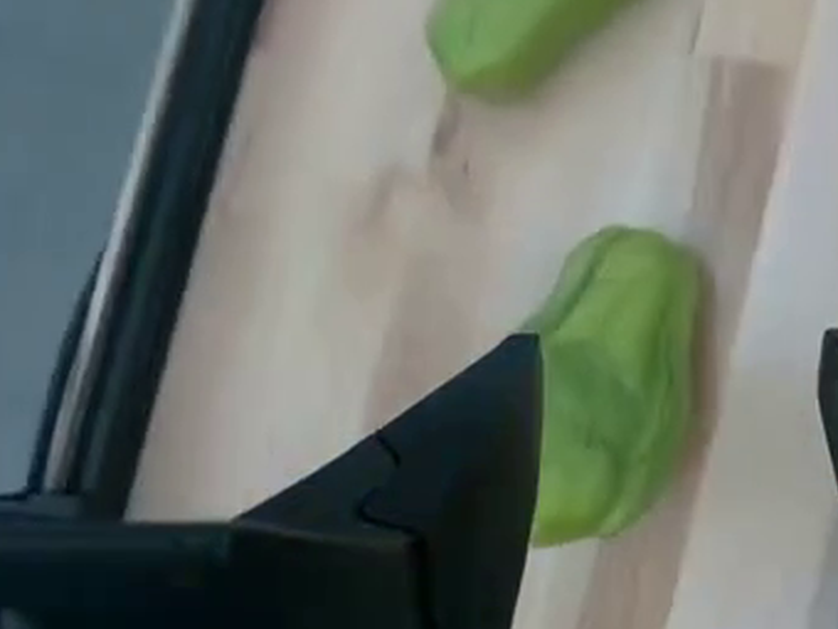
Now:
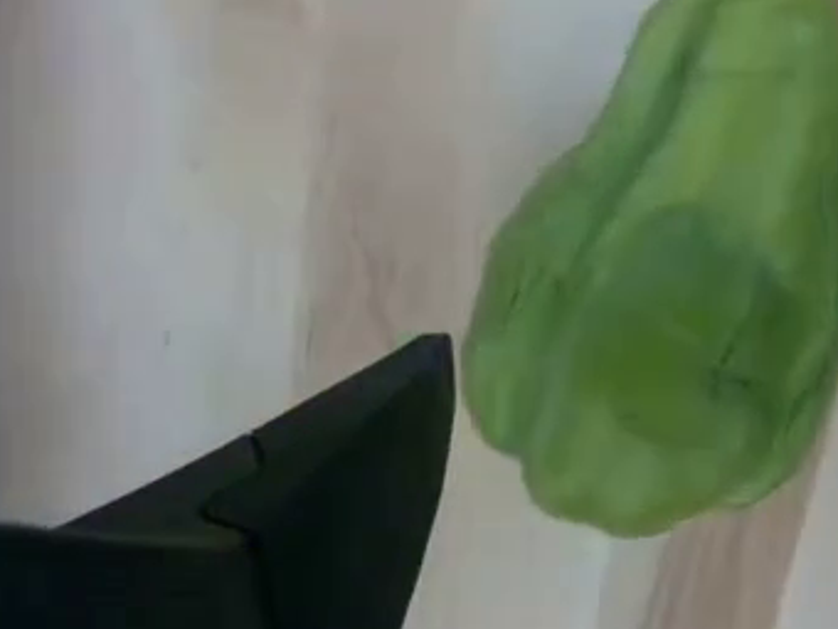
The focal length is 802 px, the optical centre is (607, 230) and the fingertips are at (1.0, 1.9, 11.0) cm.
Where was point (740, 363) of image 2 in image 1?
[601, 430]
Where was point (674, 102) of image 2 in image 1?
[581, 292]
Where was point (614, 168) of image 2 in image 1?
[548, 323]
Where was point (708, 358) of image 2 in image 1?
[584, 424]
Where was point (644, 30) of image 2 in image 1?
[571, 256]
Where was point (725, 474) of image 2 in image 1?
[595, 500]
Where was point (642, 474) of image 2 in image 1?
[547, 493]
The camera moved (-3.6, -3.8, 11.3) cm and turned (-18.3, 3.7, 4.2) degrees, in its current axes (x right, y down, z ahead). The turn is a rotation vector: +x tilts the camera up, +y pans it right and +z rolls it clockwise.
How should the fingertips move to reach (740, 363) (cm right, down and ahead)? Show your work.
Same point in image 1: (601, 430)
Lens distortion: small
With the camera's turn undone = (601, 430) rotated by (18.3, -3.7, -4.2) degrees = (555, 172)
Disparity in y = 172 - 363 = -191 px
Pixels from centre = 172 - 230 = -58 px
Depth = (focal length × move down - pixels from centre × move ahead) / disparity = (802 × (-3.8) - (-58) × 11.3) / (-191) = (-3047.6 - (-655.4)) / (-191) = -2392.2 / (-191) = 12.5 cm
Right of the camera = (x - centre x) × depth / focal length = (740 - 607) × 12.5 / 802 = 2.1 cm
Down from the camera = (y - centre y) × depth / focal length = (363 - 230) × 12.5 / 802 = 2.1 cm
From the fingertips = (right, down, depth) - fingertips = (2.1, 2.1, 12.5) - (1.0, 1.9, 11.0) = (1.1, 0.2, 1.5) cm
Would the fingertips close on that exact spot? maybe
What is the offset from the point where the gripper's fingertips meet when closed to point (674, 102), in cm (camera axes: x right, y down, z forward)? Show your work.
Same point in image 1: (581, 292)
Lens distortion: small
With the camera's turn undone = (581, 292) rotated by (18.3, -3.7, -4.2) degrees = (522, 35)
Disparity in x = 522 - 674 = -152 px
Pixels from centre = 522 - 607 = -85 px
Depth = (focal length × move right - pixels from centre × move ahead) / disparity = (802 × (-3.6) - (-85) × 11.3) / (-152) = (-2887.2 - (-960.5)) / (-152) = -1926.7 / (-152) = 12.7 cm
Right of the camera = (x - centre x) × depth / focal length = (674 - 607) × 12.7 / 802 = 1.1 cm
Down from the camera = (y - centre y) × depth / focal length = (102 - 230) × 12.7 / 802 = -2.0 cm
From the fingertips = (right, down, depth) - fingertips = (1.1, -2.0, 12.7) - (1.0, 1.9, 11.0) = (0.1, -3.9, 1.7) cm
Would the fingertips close on that exact spot? no
